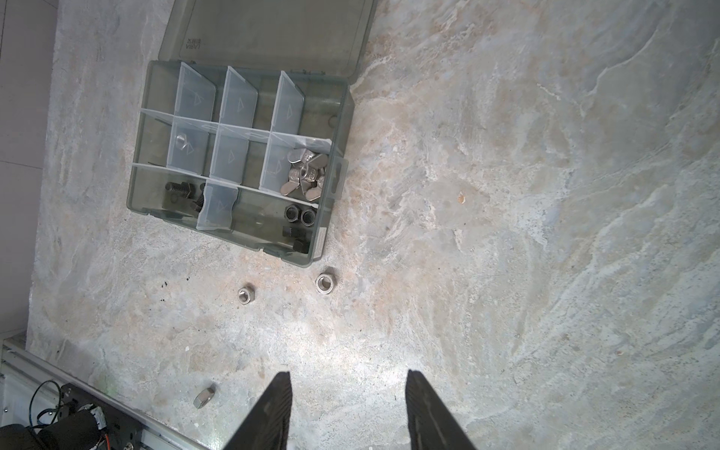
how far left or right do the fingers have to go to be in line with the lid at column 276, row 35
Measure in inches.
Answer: 3.6 in left, roughly.
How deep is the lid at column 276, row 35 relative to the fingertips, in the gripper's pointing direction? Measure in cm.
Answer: 36.7 cm forward.
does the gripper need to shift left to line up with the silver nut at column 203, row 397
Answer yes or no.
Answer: Yes.
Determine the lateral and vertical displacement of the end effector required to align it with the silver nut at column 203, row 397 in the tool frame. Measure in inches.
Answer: You'd move 8.1 in left and 10.4 in down.
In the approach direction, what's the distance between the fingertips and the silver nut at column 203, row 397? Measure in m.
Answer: About 0.173 m, forward only.
